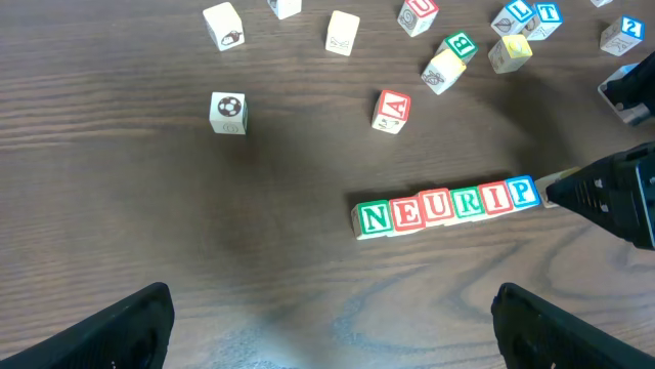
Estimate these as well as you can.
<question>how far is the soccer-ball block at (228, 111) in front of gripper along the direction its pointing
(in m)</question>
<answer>0.236 meters</answer>
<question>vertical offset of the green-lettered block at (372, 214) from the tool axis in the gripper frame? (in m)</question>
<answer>Down 0.082 meters</answer>
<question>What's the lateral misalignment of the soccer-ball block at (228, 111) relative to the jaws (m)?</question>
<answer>Left 0.094 meters</answer>
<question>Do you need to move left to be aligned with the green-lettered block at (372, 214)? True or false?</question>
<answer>False</answer>
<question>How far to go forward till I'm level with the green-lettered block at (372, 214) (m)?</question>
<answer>0.185 meters</answer>
